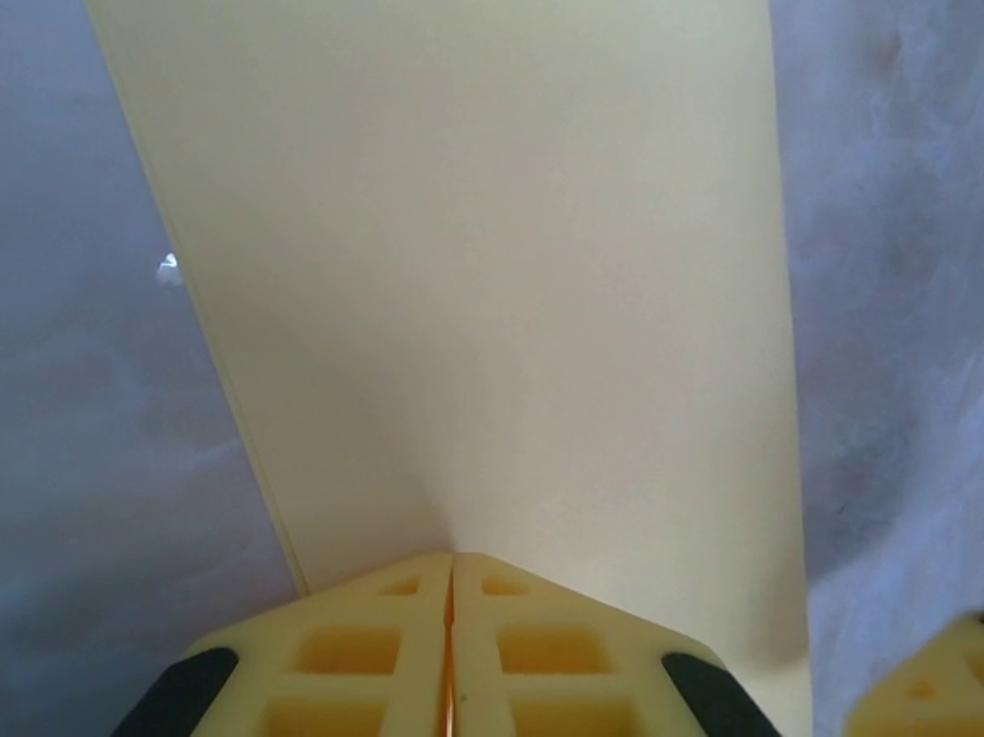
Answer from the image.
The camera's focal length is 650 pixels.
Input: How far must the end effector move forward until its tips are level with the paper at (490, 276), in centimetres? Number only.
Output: 1.4
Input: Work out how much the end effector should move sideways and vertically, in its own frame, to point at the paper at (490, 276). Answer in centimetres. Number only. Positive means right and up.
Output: [0.5, 4.2]
